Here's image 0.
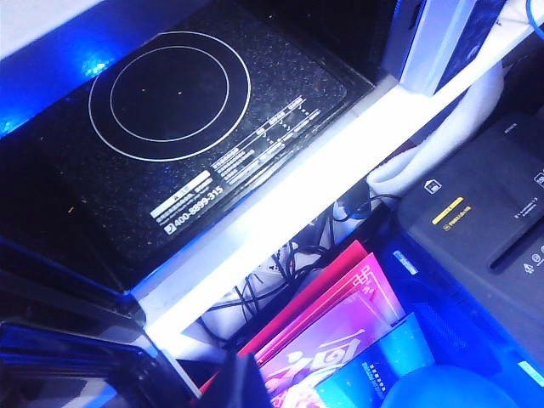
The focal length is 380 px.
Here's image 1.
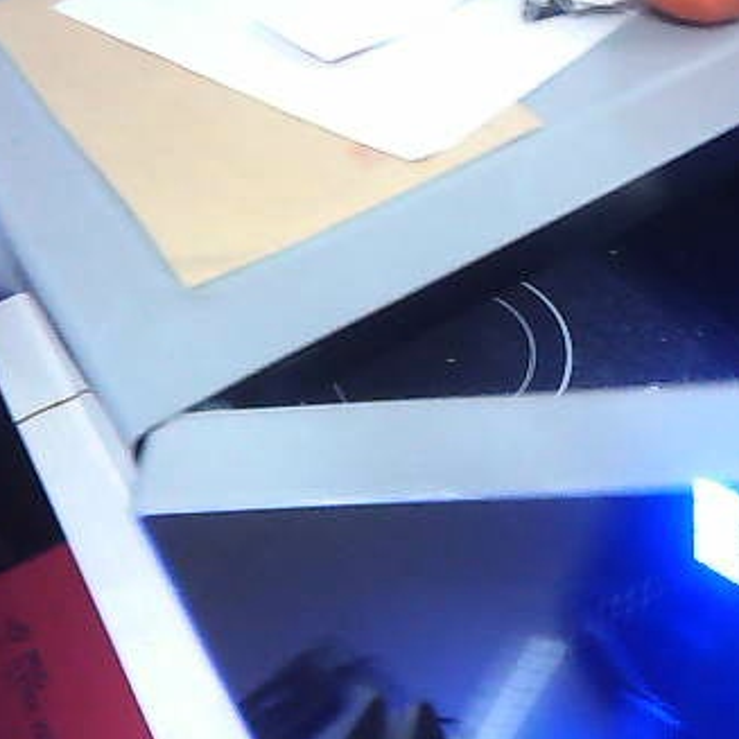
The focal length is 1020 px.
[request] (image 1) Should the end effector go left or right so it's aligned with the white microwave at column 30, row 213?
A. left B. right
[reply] A.
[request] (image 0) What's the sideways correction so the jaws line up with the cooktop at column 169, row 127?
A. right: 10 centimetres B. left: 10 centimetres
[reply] B.
